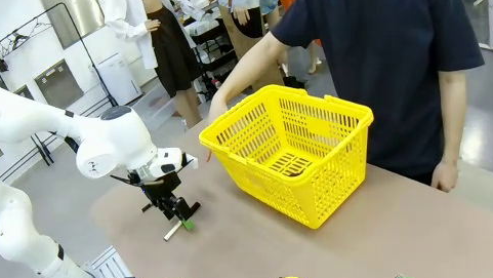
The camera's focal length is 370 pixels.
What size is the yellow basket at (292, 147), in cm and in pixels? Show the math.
Real size ≈ 36.8 cm
Opposite edges: (232, 108), (362, 181)
Size in the image = √((362 − 232)² + (181 − 108)²) = 149 px
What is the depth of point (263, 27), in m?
2.29
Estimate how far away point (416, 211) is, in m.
0.77
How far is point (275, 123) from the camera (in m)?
1.00
